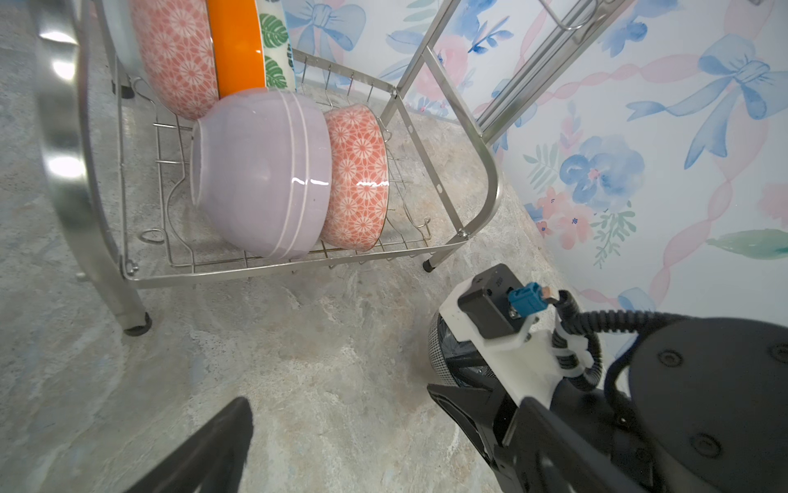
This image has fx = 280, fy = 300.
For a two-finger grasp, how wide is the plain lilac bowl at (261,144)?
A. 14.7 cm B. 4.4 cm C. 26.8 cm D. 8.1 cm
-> D.
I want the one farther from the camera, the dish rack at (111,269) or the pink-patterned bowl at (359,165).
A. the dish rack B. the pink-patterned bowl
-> B.
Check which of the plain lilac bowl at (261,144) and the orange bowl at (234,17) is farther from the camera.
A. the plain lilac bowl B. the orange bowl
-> B.
